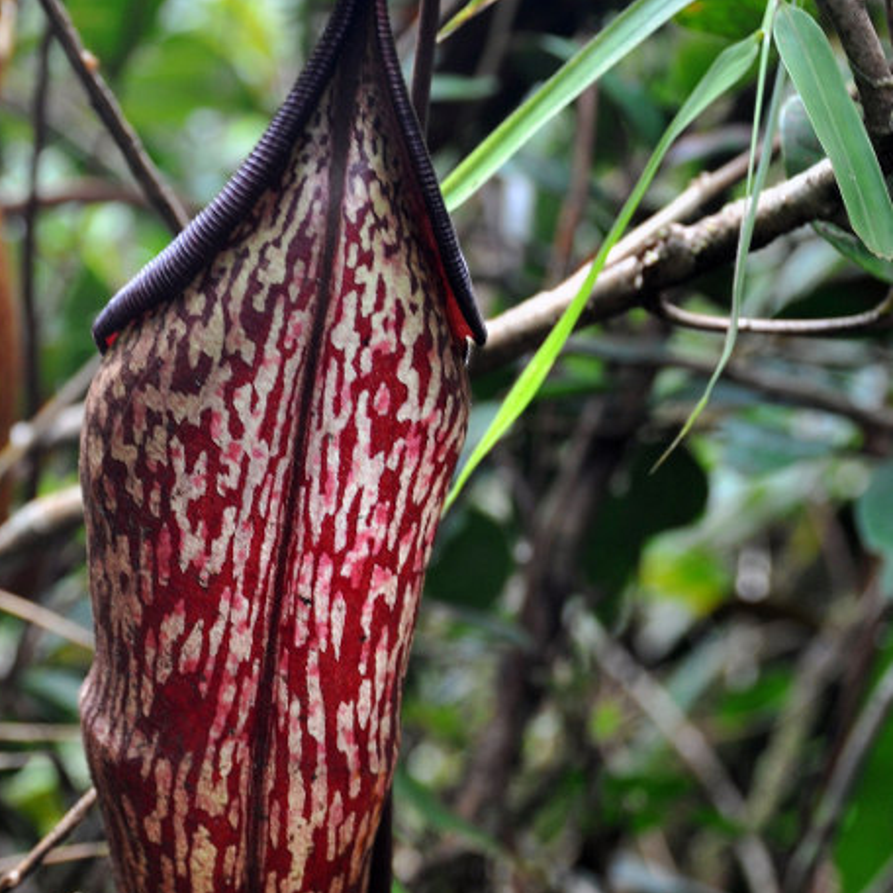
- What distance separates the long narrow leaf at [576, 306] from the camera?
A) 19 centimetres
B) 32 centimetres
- B
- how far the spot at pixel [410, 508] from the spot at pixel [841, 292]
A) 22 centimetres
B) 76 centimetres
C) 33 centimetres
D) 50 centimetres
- A
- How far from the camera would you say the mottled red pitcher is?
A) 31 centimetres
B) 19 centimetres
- A
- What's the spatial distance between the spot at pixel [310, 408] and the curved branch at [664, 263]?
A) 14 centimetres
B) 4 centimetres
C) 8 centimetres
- C
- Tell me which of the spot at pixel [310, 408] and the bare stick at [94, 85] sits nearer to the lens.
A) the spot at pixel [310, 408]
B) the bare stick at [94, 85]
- A
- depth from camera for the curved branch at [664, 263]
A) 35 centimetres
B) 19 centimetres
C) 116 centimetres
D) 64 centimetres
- A
